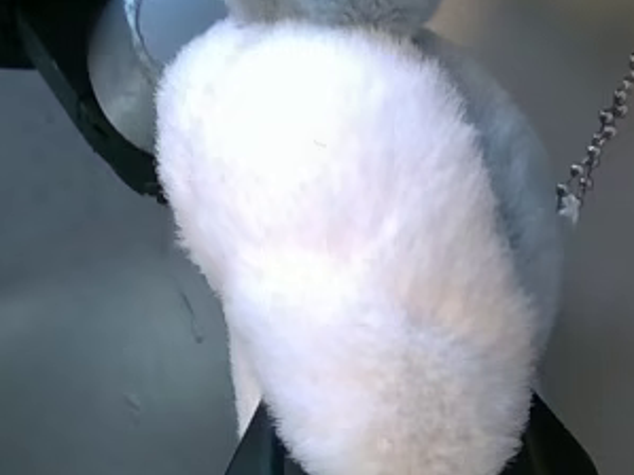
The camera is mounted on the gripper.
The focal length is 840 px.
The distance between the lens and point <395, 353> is 7.6 centimeters.
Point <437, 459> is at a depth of 7.9 centimeters.
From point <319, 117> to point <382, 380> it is 2.5 centimeters.
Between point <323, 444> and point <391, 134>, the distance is 3.0 centimeters.
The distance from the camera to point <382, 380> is 7.7 centimeters.
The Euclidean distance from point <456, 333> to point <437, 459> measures 1.3 centimeters.
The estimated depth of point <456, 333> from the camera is 7.7 centimeters.
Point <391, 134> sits 7.6 centimeters from the camera.
